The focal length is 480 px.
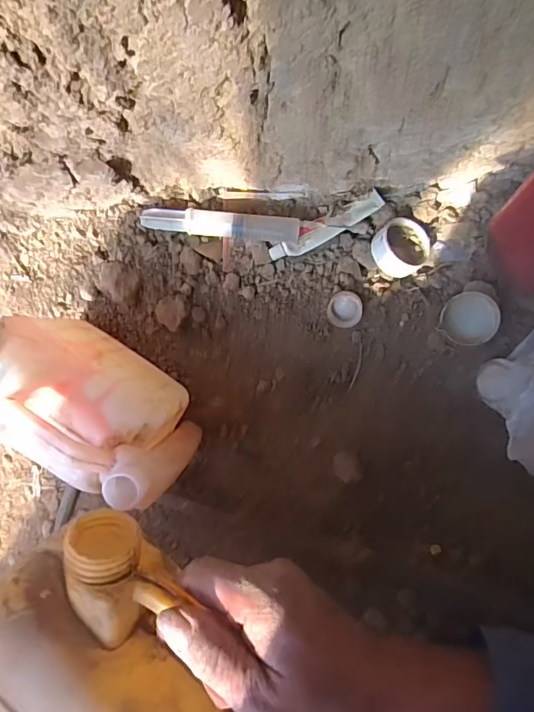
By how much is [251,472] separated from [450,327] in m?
0.230

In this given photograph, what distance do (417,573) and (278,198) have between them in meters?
0.379

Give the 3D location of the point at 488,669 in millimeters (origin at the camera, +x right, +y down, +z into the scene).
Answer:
(116, 164, 250)

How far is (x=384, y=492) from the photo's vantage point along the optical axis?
0.466 metres

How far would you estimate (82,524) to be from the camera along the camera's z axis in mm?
271

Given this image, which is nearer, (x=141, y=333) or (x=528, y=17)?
(x=528, y=17)

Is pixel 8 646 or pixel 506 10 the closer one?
pixel 506 10

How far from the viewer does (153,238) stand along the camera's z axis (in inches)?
17.36

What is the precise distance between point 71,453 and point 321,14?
0.271 m

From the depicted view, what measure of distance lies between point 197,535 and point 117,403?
214 millimetres

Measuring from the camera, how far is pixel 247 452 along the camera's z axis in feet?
1.536

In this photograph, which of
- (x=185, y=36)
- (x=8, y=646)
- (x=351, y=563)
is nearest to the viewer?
(x=185, y=36)

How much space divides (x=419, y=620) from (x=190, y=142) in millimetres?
460

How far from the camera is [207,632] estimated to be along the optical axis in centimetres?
23.9

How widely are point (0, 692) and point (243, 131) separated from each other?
34.3 cm

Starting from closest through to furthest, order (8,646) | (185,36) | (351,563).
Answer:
(185,36) → (8,646) → (351,563)

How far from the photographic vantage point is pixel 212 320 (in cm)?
46.0

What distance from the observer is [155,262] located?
44.8 cm

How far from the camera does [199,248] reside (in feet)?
1.449

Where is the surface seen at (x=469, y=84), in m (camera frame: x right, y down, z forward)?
(0.120, -0.160, 0.283)

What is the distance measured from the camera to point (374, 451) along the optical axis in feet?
1.528

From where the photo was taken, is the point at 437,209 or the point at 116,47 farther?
the point at 437,209

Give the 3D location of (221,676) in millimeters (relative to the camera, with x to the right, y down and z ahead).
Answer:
(-22, 154, 230)
